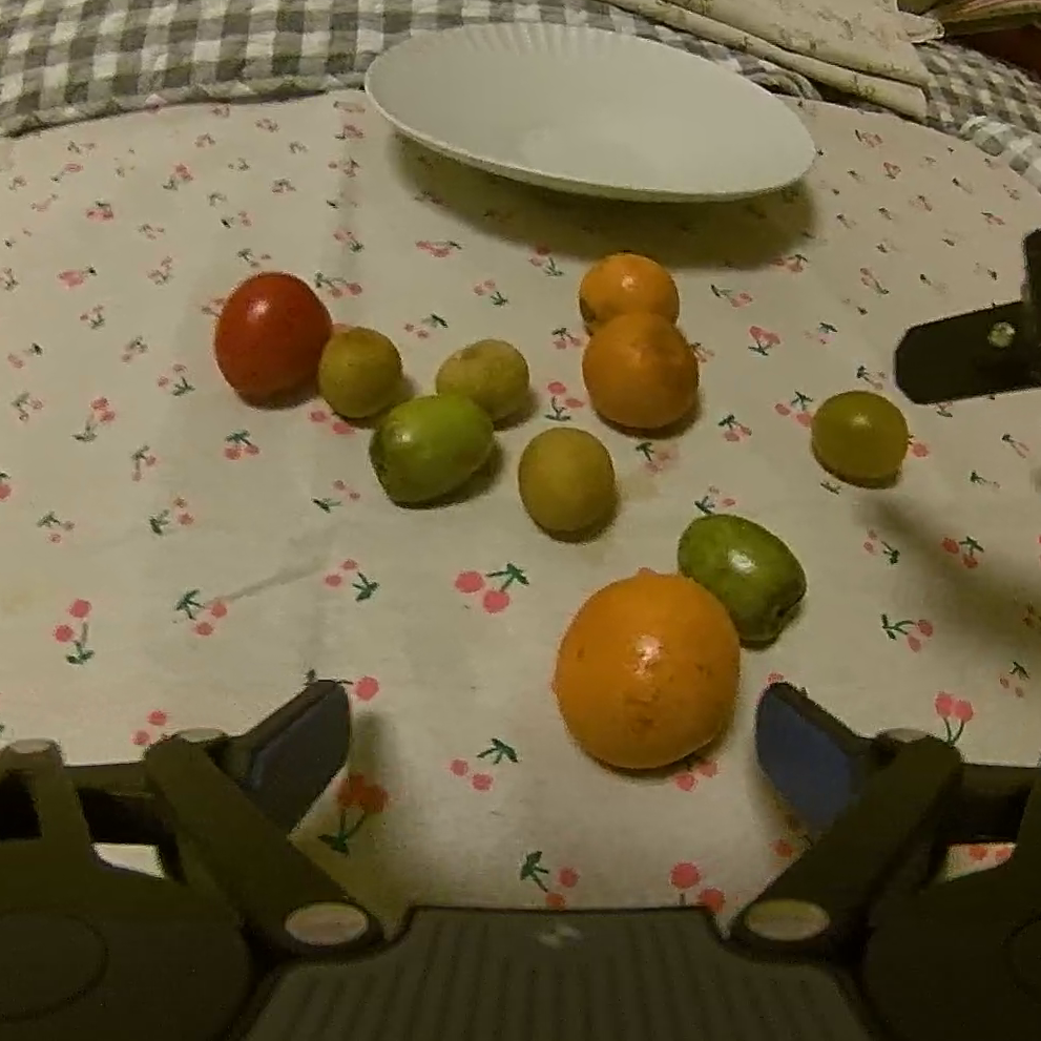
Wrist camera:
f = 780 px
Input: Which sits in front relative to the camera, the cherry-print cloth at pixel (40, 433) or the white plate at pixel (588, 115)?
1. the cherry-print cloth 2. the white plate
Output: 1
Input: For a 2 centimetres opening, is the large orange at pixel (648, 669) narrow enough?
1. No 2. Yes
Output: 1
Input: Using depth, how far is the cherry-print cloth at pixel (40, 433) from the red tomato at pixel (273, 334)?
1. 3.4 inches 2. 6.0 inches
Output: 1
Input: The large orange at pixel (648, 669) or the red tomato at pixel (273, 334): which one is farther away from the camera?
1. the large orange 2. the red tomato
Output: 2
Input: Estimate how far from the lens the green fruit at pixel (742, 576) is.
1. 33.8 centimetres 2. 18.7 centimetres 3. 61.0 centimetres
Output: 2
